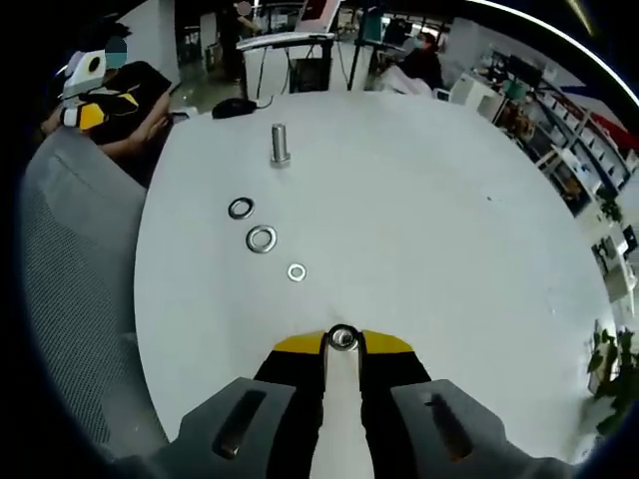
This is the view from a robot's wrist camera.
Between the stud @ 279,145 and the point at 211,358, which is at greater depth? the stud @ 279,145
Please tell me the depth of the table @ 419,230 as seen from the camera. 269mm
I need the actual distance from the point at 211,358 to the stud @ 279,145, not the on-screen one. 280mm
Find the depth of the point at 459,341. 191mm
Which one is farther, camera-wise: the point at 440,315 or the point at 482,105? the point at 482,105
